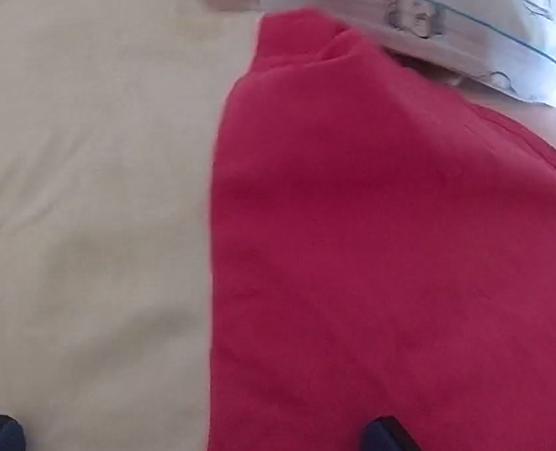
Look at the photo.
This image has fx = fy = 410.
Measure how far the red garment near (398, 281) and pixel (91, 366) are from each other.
Around 0.097m
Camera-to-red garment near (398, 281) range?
Around 0.130m
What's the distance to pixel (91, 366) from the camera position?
Around 0.099m
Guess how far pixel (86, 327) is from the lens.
Around 0.104m
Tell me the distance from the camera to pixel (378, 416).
Around 0.109m
